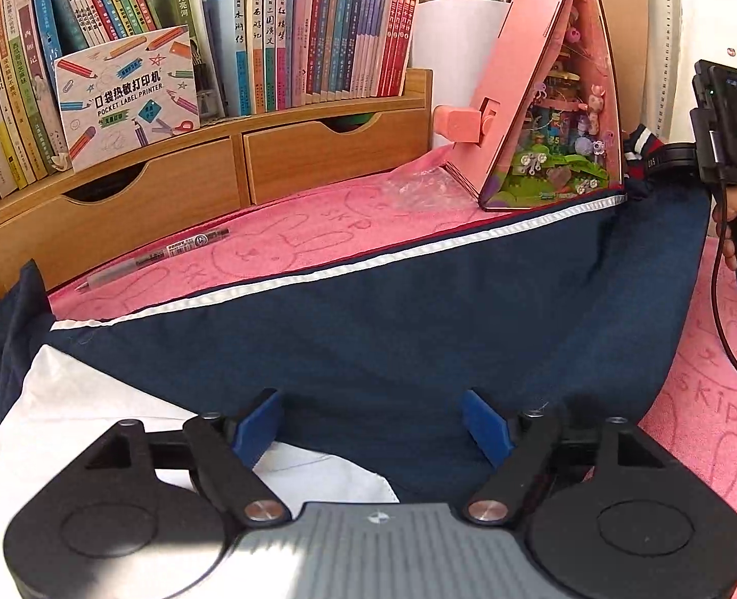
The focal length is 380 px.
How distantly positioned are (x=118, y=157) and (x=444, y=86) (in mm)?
358

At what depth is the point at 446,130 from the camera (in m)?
0.339

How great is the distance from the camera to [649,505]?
0.049 metres

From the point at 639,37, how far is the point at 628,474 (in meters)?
0.526

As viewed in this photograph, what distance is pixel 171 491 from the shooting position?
61 millimetres

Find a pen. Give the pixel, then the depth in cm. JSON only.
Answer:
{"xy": [155, 260], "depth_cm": 27.0}

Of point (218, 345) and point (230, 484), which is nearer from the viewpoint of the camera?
point (230, 484)

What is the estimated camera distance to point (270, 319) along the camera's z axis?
19.0 cm

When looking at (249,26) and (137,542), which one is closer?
(137,542)

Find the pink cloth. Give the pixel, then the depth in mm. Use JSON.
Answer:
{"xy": [298, 237], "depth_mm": 298}

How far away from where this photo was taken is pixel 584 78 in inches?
10.99

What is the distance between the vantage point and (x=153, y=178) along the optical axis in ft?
0.866

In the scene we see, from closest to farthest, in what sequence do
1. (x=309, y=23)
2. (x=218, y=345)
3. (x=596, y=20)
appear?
(x=218, y=345), (x=596, y=20), (x=309, y=23)

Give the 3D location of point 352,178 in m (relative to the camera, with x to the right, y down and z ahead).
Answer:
(-0.018, -0.130, 0.395)

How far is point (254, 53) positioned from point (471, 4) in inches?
9.88

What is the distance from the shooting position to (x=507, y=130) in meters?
0.299

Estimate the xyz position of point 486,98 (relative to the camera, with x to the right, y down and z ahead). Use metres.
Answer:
(0.120, -0.207, 0.340)

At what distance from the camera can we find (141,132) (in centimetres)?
24.2

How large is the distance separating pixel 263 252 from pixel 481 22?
0.348m
